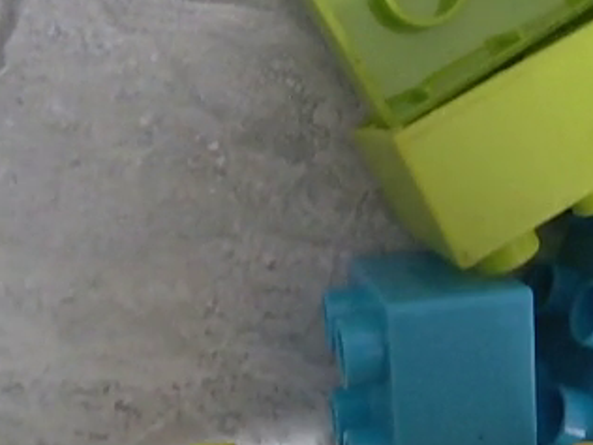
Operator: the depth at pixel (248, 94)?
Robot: Maybe 115 mm.
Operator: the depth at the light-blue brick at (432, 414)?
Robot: Maybe 91 mm.
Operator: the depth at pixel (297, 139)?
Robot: Maybe 117 mm.
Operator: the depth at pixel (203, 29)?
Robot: Maybe 113 mm.
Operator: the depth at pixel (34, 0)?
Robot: Maybe 111 mm.
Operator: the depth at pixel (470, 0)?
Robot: Maybe 107 mm.
